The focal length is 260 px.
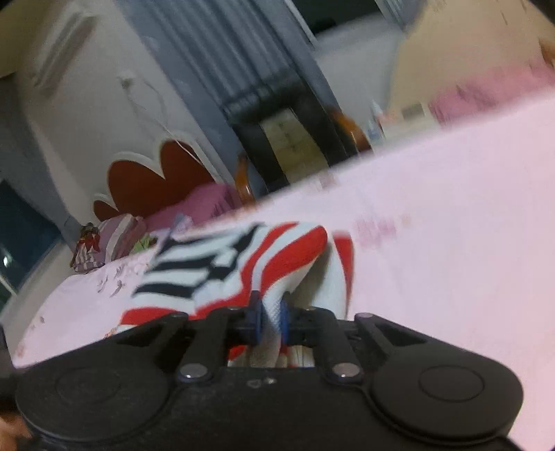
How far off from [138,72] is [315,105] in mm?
1193

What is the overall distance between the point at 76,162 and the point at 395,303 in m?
2.588

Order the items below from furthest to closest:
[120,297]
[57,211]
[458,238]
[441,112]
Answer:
1. [57,211]
2. [441,112]
3. [120,297]
4. [458,238]

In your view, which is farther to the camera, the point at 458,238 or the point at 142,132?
the point at 142,132

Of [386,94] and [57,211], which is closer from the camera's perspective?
[386,94]

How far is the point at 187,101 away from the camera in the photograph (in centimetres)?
129.9

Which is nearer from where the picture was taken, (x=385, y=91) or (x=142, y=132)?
(x=385, y=91)

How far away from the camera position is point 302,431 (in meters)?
0.040

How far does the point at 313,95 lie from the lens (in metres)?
1.104

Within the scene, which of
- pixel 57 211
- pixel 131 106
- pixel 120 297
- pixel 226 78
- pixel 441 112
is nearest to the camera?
pixel 120 297

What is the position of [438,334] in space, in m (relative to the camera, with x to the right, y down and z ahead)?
(0.092, 0.055, 0.115)

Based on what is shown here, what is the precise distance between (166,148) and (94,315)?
144.6 centimetres

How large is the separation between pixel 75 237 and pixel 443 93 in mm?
2943

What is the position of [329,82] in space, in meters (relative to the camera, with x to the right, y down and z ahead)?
(0.315, -0.853, 1.230)

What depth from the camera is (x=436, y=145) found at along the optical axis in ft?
0.790

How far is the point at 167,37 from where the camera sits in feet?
3.447

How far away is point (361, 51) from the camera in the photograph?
3.576ft

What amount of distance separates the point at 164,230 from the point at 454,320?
1620 millimetres

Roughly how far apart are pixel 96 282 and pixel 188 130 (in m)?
1.277

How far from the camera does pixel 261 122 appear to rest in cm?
116.7

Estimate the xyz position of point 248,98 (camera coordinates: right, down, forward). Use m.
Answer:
(-0.114, -0.668, 1.125)

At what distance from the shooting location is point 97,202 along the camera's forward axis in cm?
198.8

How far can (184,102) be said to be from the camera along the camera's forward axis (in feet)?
4.292
